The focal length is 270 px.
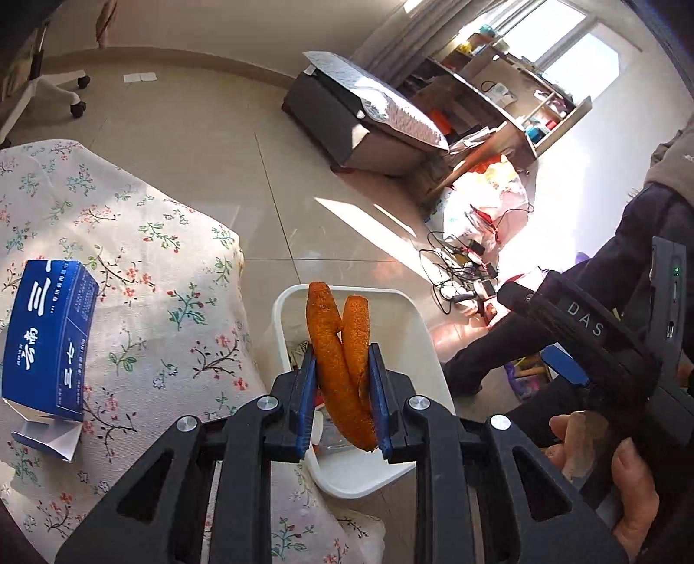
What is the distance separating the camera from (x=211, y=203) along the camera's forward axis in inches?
23.32

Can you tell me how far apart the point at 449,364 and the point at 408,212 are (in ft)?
2.480

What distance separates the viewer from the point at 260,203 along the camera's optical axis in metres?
0.689

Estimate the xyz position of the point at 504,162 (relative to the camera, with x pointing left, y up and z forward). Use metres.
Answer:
(-0.780, 0.598, 1.010)

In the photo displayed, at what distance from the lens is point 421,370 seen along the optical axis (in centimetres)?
35.2

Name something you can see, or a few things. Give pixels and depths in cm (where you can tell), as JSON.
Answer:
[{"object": "blue box", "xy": [50, 336]}, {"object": "floral-clothed bench", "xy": [143, 243], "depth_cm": 19.3}, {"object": "white plastic bin", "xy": [417, 317], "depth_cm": 36.7}]

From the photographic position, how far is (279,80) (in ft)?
4.106

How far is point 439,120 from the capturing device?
1.365 m

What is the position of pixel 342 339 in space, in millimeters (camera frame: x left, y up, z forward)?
(0, -22, 114)

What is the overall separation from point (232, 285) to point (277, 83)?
165.1cm

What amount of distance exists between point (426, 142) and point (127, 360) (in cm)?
124.1

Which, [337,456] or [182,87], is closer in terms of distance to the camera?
[337,456]

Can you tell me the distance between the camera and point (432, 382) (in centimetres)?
33.6

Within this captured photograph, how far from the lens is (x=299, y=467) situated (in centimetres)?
17.8

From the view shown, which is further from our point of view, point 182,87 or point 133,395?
point 182,87

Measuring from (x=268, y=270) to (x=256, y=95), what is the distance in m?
1.097

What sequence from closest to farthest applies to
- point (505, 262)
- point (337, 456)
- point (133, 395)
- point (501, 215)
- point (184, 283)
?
point (133, 395) < point (184, 283) < point (337, 456) < point (501, 215) < point (505, 262)

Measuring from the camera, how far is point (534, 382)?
0.937 m
